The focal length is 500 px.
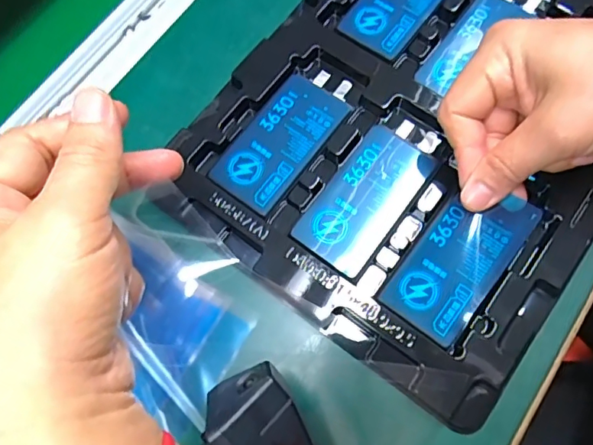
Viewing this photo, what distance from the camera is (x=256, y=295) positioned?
27.0 cm

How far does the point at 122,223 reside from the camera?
277 mm

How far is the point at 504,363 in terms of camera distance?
24.3cm

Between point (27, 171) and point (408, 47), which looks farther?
point (408, 47)

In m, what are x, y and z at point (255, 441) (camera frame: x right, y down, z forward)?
(-0.014, 0.075, 0.173)

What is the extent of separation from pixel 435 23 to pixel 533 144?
0.133 meters

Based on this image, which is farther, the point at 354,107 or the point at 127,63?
the point at 127,63

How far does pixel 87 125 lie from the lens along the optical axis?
17.6cm

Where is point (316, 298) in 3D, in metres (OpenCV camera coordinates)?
(0.010, 0.039, 0.258)

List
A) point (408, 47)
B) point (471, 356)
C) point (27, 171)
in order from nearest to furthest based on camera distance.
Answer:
point (27, 171) < point (471, 356) < point (408, 47)

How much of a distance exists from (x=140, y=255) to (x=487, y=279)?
0.184 metres

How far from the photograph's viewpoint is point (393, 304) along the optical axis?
0.257 m

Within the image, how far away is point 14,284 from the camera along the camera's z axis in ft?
0.473

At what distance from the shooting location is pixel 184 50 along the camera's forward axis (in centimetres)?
32.3

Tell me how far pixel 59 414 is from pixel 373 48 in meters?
0.256

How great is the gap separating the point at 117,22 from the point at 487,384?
0.318 metres

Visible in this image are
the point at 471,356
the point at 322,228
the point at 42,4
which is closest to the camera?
the point at 471,356

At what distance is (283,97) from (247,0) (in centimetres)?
8.0

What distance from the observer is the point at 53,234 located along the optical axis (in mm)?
150

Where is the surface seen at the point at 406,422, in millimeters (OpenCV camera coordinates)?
(54, 98, 247)

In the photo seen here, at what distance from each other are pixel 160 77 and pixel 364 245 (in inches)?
6.50

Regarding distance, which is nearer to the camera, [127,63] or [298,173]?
[298,173]

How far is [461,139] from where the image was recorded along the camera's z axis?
0.813 ft
